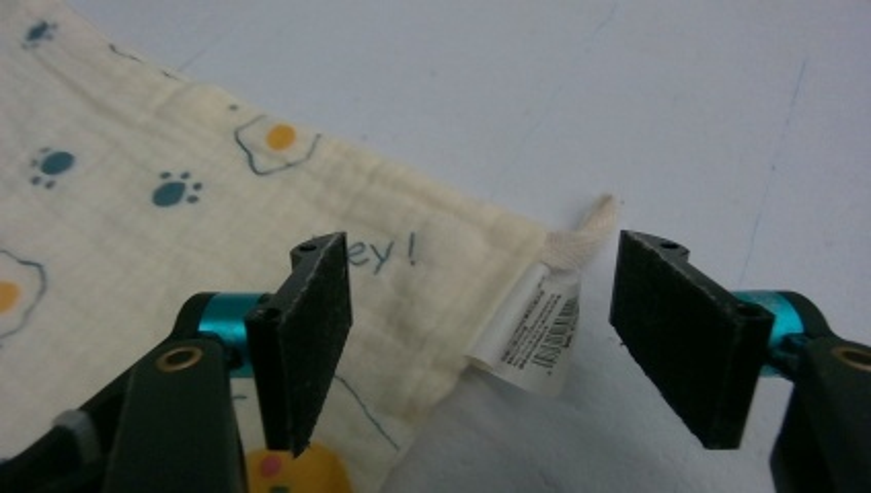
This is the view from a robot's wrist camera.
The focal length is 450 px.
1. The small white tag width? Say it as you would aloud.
Two centimetres.
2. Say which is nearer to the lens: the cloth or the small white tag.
The small white tag.
